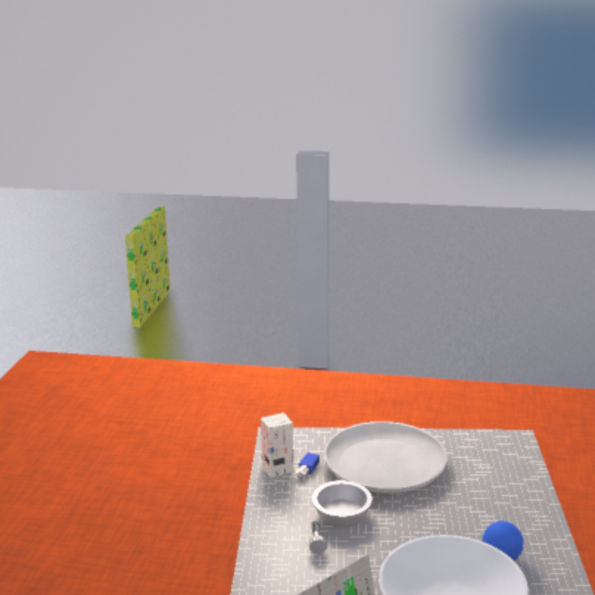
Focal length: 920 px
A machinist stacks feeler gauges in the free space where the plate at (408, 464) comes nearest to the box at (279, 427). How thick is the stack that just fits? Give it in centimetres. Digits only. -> 4
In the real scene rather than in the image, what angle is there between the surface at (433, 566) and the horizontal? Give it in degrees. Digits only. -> 36
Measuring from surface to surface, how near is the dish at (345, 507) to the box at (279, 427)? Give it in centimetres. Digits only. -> 7
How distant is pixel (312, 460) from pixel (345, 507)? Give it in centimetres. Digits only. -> 10
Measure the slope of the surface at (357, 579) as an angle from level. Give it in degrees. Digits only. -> 78
